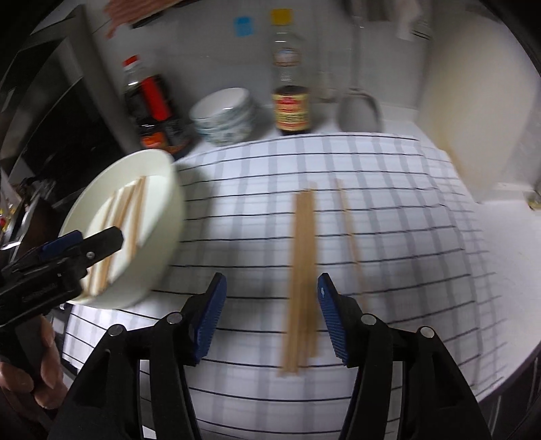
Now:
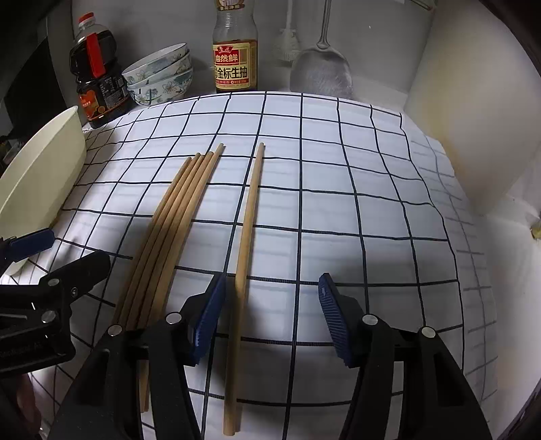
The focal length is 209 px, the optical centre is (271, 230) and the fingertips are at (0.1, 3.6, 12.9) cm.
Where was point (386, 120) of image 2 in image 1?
[407, 145]
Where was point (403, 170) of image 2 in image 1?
[423, 182]
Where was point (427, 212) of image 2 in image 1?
[441, 211]
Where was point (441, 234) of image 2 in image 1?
[451, 224]
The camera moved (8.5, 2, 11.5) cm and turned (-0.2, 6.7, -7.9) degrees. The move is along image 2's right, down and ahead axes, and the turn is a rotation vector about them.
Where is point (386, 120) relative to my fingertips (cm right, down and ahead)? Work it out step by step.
Same point in image 1: (407, 145)
Lens distortion: too large to triangulate
Depth ≈ 22.0 cm
Right of the camera ≈ 15.4 cm
Down from the camera ≈ -14.8 cm
Offset = (right, down, depth) - fingertips = (15.4, -14.8, 22.0) - (0.1, 3.6, 12.9) = (15.3, -18.4, 9.1) cm
Would closing now pinch that exact spot? no
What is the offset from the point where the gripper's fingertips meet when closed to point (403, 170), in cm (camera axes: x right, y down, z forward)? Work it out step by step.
Same point in image 1: (423, 182)
Lens distortion: too large to triangulate
Depth ≈ 19.3 cm
Right of the camera ≈ 14.8 cm
Down from the camera ≈ -6.8 cm
Offset = (right, down, depth) - fingertips = (14.8, -6.8, 19.3) - (0.1, 3.6, 12.9) = (14.7, -10.4, 6.4) cm
Would closing now pinch that exact spot? no
